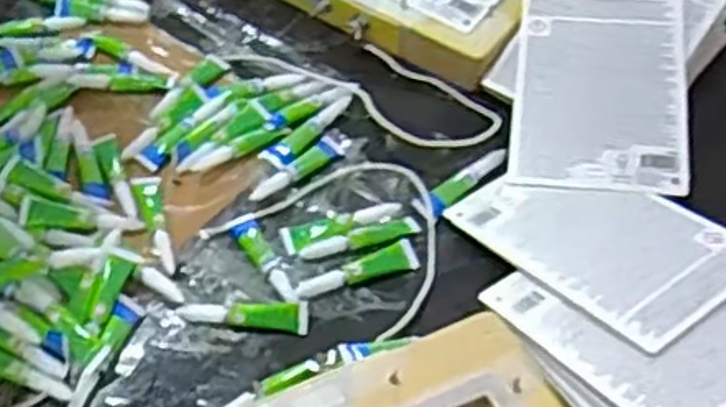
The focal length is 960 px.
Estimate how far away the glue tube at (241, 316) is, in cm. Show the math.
Endpoints: (174, 313), (309, 313)
Physical size ≈ 8.5 cm
Size in the image = 309 - 174 = 135 px
Depth = focal length * physical size / size in the image = 960 * 8.5 / 135 = 60.4 cm
